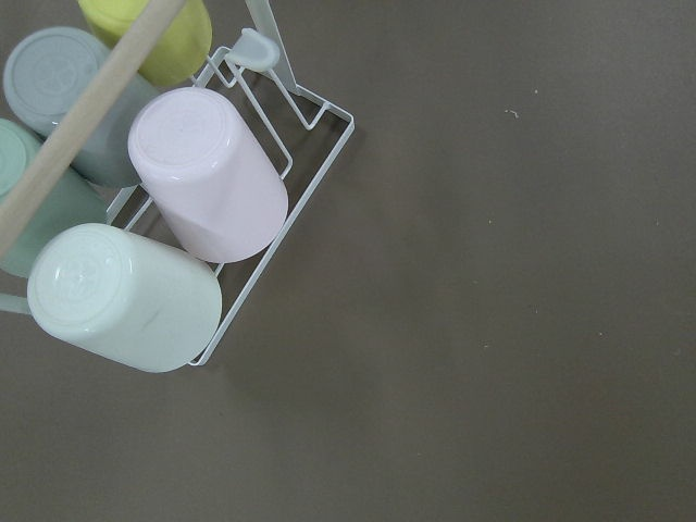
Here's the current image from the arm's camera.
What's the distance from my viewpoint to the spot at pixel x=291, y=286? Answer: 393 mm
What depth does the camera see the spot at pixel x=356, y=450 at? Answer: 368 mm
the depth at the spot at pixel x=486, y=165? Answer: 401 mm
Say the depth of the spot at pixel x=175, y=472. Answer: 373 mm
